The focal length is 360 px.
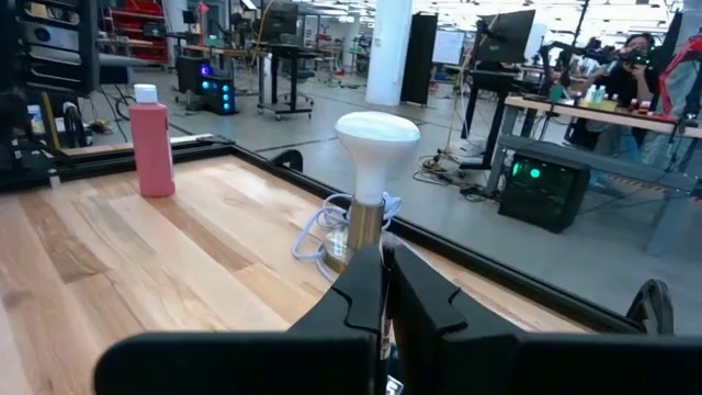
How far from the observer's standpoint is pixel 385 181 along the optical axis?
40.1cm

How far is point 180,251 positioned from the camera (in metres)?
0.423

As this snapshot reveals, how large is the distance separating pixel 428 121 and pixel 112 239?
215.84 inches

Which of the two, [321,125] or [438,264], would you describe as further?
[321,125]

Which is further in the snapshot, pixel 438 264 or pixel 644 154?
pixel 644 154

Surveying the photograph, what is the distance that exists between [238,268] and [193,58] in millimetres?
5215

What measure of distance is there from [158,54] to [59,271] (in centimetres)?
644.4

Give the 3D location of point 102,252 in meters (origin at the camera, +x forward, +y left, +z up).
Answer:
(0.404, 0.285, -0.061)

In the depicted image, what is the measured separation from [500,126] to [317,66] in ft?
14.902

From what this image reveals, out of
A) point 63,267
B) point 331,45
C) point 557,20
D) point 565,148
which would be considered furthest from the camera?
point 331,45

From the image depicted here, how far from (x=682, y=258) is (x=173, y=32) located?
6.305 m

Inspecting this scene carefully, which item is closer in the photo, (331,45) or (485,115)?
(485,115)

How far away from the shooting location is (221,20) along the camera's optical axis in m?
4.894

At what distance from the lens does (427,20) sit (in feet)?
18.635

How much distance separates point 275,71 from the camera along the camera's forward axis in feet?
16.257

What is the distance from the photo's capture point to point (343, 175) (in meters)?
3.265

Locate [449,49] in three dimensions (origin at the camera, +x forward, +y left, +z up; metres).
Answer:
(5.759, -1.588, 2.429)

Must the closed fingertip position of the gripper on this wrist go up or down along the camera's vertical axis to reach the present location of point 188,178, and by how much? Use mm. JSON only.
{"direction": "up", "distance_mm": 56}

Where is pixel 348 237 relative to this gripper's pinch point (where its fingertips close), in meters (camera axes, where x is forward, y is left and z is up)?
(0.325, 0.014, -0.028)

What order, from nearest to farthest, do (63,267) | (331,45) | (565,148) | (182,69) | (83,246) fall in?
(63,267) < (83,246) < (565,148) < (182,69) < (331,45)

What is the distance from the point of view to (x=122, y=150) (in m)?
0.668

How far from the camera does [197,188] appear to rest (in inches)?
23.43

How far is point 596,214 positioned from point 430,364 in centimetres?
357.8

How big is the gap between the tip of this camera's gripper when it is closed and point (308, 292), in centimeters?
28.7

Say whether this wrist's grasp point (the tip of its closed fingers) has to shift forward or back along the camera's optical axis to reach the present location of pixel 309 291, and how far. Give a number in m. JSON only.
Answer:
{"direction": "forward", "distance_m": 0.271}

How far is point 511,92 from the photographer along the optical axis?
9.342 ft

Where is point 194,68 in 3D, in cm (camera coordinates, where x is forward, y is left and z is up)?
(482.1, 213.5, 178.3)
